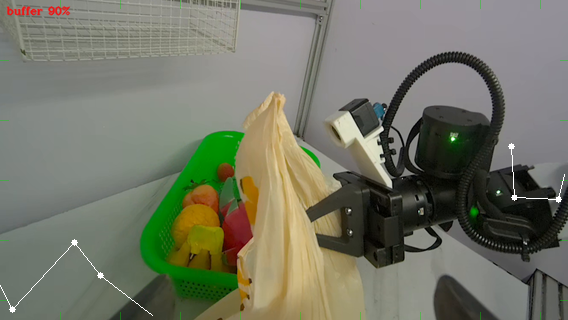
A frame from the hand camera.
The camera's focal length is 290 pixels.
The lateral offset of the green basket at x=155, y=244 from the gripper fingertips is 21.0 cm left.
